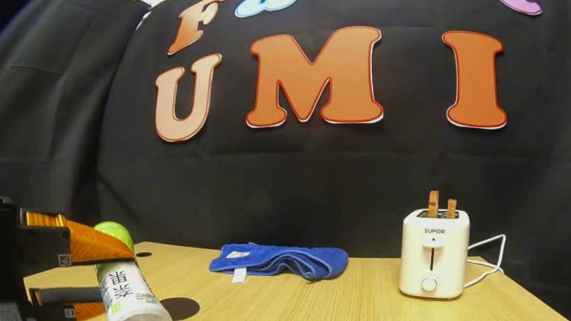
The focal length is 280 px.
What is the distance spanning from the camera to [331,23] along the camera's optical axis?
0.714 meters

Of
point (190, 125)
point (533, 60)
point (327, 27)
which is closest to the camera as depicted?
point (533, 60)

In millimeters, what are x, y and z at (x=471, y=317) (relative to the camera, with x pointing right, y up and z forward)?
(279, -267, 283)

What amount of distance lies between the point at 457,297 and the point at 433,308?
6.7 cm

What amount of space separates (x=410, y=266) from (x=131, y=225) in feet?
3.461

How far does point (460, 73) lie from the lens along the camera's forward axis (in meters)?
0.549

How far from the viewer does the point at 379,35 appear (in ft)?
2.138

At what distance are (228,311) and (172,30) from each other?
1.190 meters

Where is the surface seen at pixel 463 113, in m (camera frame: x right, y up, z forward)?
(0.409, 0.147, 0.553)

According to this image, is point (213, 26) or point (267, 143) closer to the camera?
point (267, 143)

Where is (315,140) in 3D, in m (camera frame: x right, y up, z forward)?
(0.077, 0.060, 0.725)

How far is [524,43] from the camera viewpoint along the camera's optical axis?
0.459 meters

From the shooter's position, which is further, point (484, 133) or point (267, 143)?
point (267, 143)

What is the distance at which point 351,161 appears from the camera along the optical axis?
684 mm

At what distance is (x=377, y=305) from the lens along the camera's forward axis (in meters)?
0.400

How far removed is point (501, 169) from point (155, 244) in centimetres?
116.7

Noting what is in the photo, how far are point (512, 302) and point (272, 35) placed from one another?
0.971 meters

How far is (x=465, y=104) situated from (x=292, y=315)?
639 millimetres

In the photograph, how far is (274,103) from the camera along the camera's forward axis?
0.765m

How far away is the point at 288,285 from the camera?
553 mm

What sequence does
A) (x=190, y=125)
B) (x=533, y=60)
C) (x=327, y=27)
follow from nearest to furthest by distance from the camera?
(x=533, y=60), (x=327, y=27), (x=190, y=125)

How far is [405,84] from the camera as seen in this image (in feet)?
2.046

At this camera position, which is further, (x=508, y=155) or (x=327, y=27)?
(x=327, y=27)
